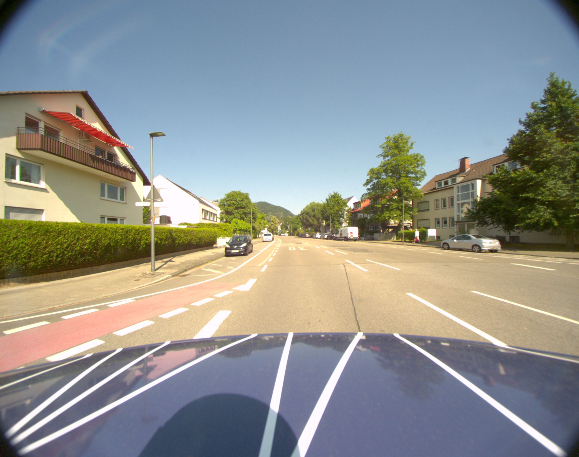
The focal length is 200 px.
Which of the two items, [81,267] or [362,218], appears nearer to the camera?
[81,267]

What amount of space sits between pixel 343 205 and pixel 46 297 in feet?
168

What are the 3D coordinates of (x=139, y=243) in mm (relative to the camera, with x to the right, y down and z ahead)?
(-7159, 716, 9861)

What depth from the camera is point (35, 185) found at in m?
12.6

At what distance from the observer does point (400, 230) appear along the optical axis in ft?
115

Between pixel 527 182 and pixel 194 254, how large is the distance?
25767 millimetres

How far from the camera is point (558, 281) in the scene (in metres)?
6.55

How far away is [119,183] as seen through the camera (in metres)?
18.2

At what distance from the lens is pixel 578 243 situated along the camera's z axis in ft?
55.9

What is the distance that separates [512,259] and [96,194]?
2851cm

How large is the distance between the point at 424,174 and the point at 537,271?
28.5 metres

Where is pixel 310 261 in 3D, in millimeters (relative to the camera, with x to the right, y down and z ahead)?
(1184, 1866, 11351)

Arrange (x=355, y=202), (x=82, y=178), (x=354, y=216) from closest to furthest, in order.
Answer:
(x=82, y=178)
(x=354, y=216)
(x=355, y=202)

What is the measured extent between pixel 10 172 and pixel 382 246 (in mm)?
29369

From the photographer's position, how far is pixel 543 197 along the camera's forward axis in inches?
542

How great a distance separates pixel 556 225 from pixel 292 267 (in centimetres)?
1767

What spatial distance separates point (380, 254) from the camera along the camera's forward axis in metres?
14.7

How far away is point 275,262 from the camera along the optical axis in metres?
11.6

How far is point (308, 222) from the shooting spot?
65025mm

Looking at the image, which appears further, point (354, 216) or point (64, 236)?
point (354, 216)

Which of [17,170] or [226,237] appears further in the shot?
[226,237]

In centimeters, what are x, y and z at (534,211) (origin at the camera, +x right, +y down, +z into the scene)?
(1758, -125, 1458)

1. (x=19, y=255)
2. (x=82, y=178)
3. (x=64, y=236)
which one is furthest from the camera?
(x=82, y=178)
